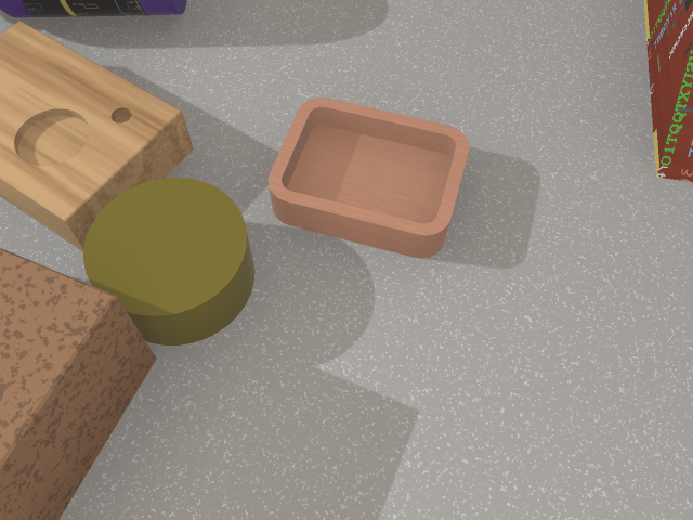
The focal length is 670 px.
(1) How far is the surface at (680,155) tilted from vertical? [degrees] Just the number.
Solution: 42
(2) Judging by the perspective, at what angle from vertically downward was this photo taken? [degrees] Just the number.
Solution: 30
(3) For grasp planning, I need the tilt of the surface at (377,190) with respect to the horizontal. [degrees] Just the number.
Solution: 0
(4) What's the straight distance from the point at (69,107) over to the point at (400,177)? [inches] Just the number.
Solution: 5
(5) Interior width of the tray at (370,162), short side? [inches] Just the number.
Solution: 2
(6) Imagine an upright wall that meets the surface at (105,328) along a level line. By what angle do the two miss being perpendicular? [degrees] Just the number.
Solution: 90
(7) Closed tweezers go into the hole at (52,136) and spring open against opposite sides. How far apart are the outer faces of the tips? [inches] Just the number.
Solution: 1
